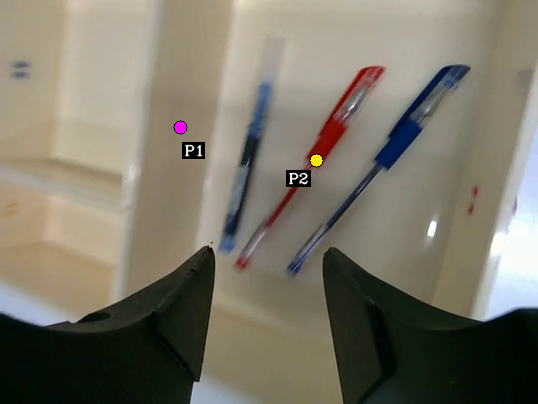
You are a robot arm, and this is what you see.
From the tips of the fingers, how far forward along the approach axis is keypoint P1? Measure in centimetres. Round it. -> 9cm.
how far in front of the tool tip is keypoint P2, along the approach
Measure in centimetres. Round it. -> 7cm.
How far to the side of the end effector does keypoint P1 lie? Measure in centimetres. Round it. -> Left by 5cm.
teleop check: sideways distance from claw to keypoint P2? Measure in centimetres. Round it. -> Right by 3cm.
